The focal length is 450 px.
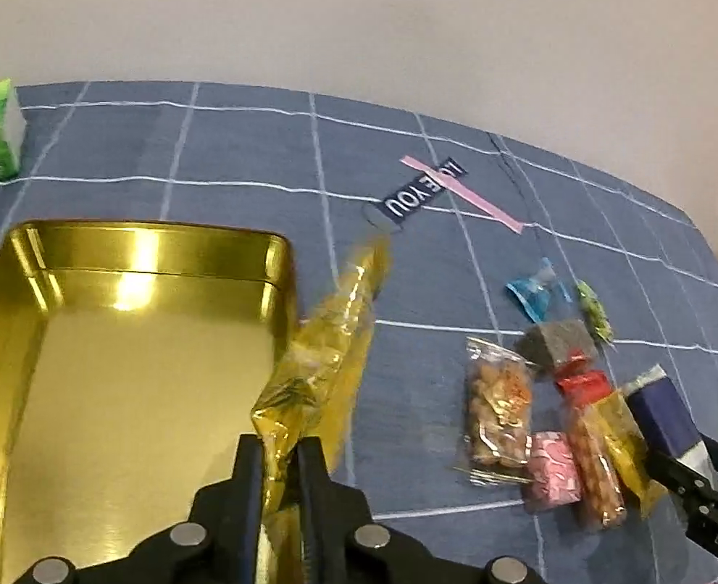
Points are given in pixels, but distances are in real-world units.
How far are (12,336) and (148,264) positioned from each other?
0.324 feet

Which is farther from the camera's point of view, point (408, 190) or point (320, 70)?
point (320, 70)

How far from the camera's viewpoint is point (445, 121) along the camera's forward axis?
0.507 meters

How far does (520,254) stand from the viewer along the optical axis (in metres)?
0.391

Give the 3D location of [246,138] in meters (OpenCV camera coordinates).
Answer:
(-0.097, -0.142, 0.380)

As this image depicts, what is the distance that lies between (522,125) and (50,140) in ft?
1.760

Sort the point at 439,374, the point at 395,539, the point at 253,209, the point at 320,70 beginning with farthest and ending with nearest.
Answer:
the point at 320,70 > the point at 253,209 > the point at 439,374 > the point at 395,539

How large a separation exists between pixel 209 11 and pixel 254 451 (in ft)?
1.439

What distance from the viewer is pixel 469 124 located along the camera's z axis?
1.699 feet

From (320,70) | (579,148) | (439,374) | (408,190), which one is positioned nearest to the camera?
(439,374)

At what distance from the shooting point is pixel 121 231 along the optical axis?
232 millimetres

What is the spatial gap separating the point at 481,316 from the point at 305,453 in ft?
0.825

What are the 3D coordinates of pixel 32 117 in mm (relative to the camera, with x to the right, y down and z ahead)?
(-315, -187, 333)

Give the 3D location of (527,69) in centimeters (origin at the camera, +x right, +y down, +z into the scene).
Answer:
(21.2, -26.7, 46.4)

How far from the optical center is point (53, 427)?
18.9cm

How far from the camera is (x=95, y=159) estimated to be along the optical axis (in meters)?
0.317

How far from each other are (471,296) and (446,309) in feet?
0.095

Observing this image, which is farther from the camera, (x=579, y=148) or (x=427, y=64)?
(x=579, y=148)

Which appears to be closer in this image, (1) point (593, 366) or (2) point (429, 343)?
(2) point (429, 343)

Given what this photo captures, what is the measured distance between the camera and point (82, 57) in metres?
0.368

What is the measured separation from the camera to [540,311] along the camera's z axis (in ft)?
1.119

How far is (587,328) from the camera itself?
364mm

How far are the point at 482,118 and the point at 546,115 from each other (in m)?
0.093
